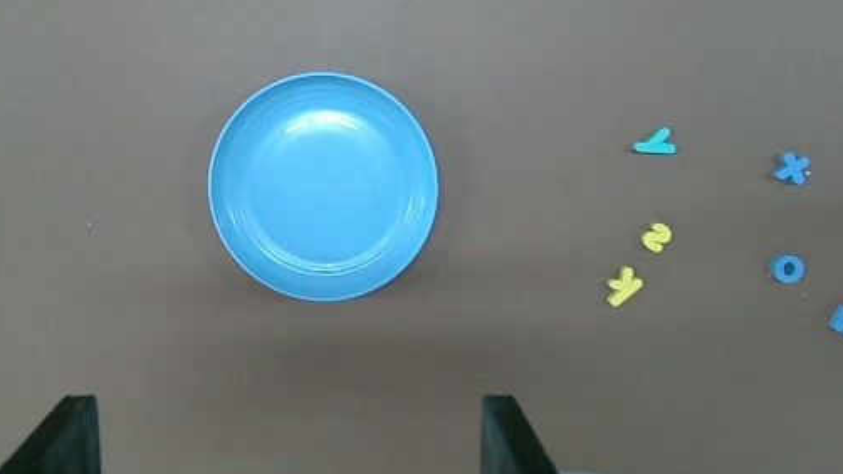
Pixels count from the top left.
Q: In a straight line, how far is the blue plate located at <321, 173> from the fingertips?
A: 41.4 cm.
